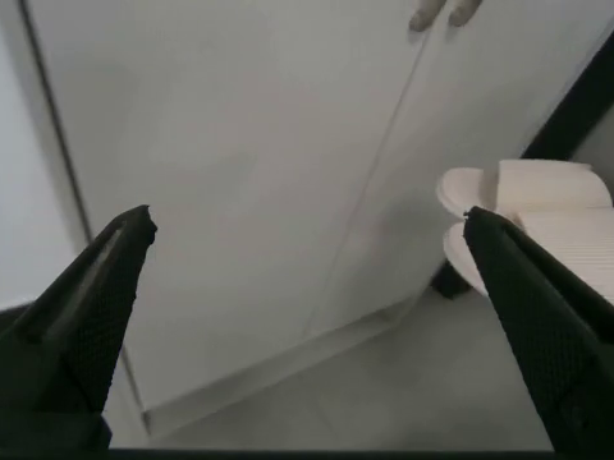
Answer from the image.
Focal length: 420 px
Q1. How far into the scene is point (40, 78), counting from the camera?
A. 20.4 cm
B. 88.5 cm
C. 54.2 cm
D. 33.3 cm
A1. A

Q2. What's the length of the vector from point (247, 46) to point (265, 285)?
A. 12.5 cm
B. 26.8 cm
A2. B

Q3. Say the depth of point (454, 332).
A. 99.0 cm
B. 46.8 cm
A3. A

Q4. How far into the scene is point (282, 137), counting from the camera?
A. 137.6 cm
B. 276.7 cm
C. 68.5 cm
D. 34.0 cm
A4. D

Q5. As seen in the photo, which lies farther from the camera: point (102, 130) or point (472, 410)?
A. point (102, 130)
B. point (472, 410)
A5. B

